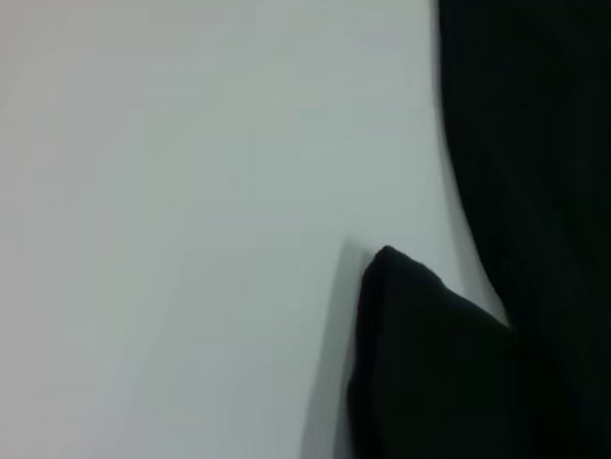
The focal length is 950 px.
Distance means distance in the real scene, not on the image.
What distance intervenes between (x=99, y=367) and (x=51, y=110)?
0.211ft

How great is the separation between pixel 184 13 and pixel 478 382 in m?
0.134

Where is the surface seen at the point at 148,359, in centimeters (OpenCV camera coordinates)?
(-3.4, 2.8, 20.7)

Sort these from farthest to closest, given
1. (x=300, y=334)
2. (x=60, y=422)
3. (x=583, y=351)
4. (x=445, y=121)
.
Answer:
1. (x=445, y=121)
2. (x=583, y=351)
3. (x=300, y=334)
4. (x=60, y=422)

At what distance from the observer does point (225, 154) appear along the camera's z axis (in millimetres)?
257

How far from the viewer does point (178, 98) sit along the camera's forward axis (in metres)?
0.255

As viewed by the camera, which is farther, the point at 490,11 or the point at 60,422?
the point at 490,11

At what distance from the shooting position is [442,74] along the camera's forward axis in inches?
14.01

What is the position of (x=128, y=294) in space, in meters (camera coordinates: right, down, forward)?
(-0.040, 0.015, 0.212)

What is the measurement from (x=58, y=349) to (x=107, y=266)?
2.5 cm

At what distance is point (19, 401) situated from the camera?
0.599 ft

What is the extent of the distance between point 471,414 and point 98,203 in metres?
0.120

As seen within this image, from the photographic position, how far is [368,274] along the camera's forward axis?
27.1 centimetres

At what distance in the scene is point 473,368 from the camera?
27.7cm

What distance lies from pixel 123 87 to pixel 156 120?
0.011 m

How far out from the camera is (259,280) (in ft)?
0.793

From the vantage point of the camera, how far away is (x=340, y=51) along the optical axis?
1.045 ft

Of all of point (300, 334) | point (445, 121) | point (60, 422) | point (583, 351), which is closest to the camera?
point (60, 422)

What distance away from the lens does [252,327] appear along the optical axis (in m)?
0.232

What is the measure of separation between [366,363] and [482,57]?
16.6 cm

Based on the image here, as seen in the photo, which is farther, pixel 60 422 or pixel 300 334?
pixel 300 334

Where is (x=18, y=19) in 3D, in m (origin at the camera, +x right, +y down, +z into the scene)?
(-0.068, -0.050, 0.232)
